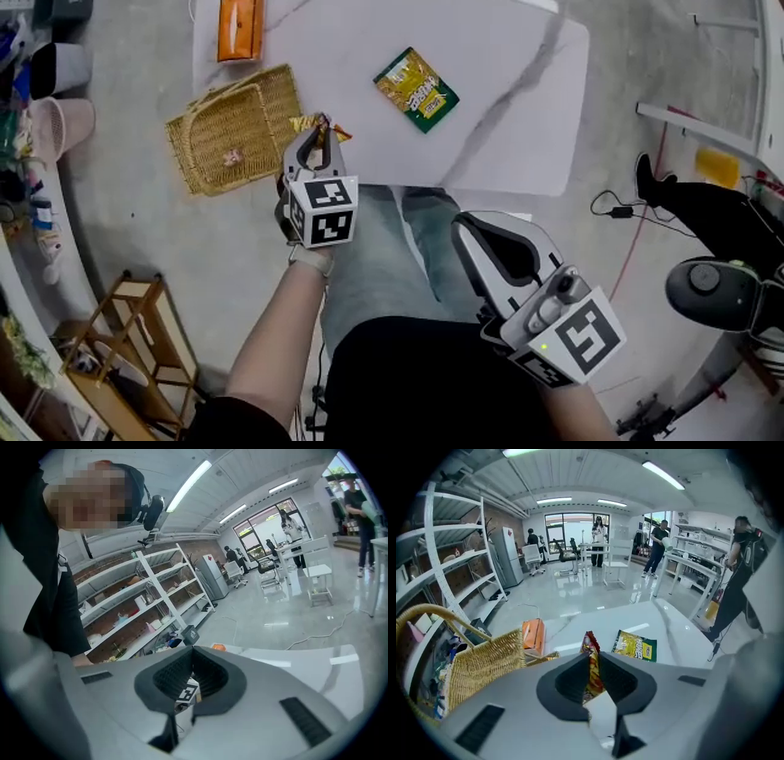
- Depth estimate for the spot at (x=601, y=601), please. Roughly is fine. Answer in a sentence.
- It's 136 cm away.
- I'd like to know the distance between the spot at (x=549, y=549) and the spot at (x=576, y=644). Roughly is fine. Tell me briefly.
- Around 552 cm, point to point.
- What distance separates the spot at (x=549, y=592) from the camera? Roughly is fine. Answer in a sentence.
- The depth is 160 cm.
